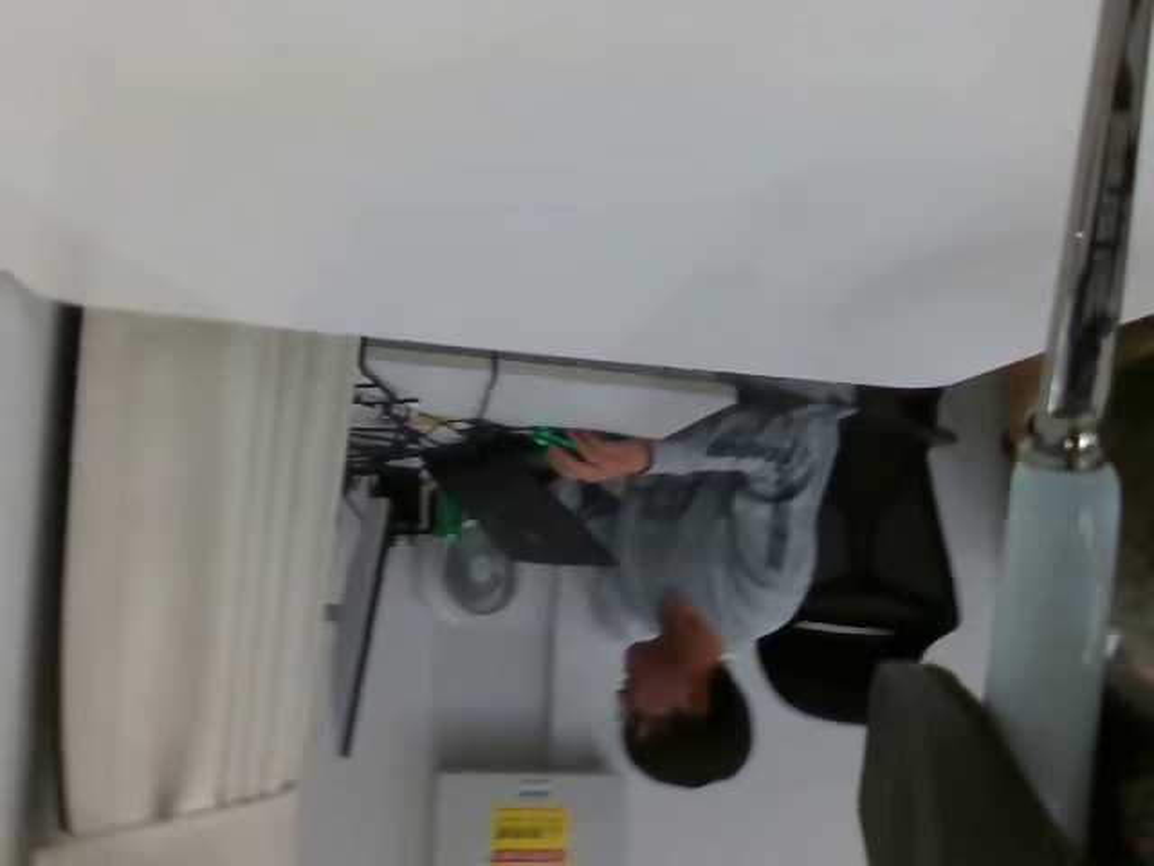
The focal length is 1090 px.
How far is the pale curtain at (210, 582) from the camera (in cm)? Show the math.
Actual span ≈ 18.3 cm
Opposite edges: (66, 570), (327, 593)
Apparent span = √((327 - 66)² + (593 - 570)²) = 262 px
Depth = focal length × actual span / apparent span = 1090 × 18.3 / 262 = 76.1 cm
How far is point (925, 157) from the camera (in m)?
0.400
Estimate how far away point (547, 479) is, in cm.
174.4
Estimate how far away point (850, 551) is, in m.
2.224
